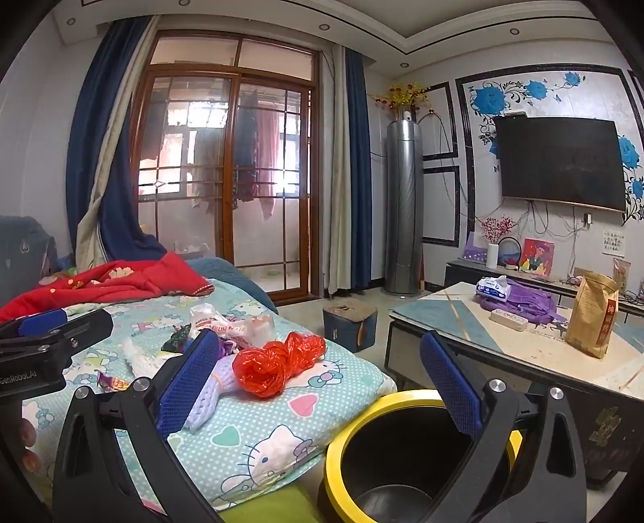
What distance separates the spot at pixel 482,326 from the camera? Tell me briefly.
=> Roughly 0.72 m.
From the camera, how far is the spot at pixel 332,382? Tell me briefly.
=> Looks like 0.29 m.
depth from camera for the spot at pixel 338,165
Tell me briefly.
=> About 2.07 m from the camera.
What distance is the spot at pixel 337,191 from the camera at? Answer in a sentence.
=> It's about 2.12 m away.
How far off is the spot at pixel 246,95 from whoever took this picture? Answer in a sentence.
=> The depth is 1.80 m.
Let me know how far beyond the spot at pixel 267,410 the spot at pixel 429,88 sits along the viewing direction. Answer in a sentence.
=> I'd say 1.81 m.
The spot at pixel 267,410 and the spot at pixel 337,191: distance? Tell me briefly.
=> Around 2.06 m, point to point.
